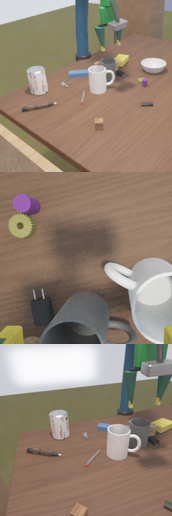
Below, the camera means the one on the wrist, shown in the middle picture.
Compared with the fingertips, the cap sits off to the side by 97 mm to the left.
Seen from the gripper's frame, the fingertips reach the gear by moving 119 mm to the left, 55 mm up and 175 mm forward.
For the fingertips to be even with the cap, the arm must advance 155 mm.
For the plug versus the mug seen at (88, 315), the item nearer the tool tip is the mug.
